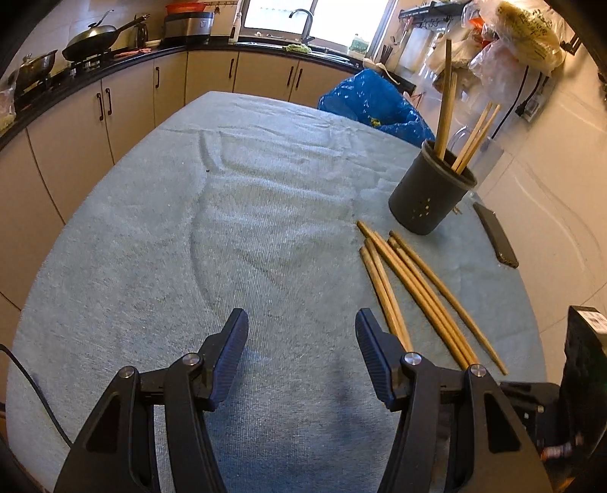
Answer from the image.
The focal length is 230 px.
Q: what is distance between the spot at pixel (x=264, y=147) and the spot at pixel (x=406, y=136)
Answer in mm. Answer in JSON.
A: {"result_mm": 450}
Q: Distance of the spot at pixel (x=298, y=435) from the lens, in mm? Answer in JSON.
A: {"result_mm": 116}
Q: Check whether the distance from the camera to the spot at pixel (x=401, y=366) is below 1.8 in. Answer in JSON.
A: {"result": false}
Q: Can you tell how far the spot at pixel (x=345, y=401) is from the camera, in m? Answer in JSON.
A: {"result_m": 0.14}
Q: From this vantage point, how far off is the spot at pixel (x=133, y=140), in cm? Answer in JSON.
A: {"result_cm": 85}
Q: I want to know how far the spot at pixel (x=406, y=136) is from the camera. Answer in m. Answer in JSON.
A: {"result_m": 0.54}
